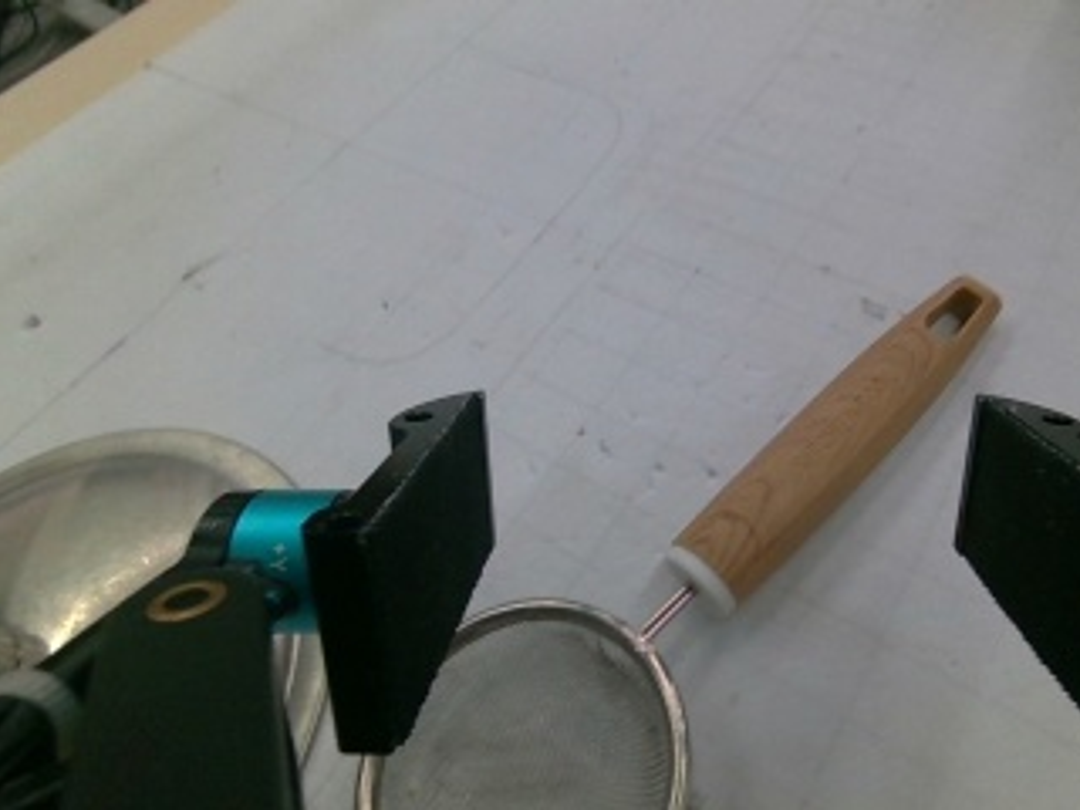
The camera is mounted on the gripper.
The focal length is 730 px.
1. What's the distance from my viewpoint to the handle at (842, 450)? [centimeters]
About 17.8 centimeters from the camera.
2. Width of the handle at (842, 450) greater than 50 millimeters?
no
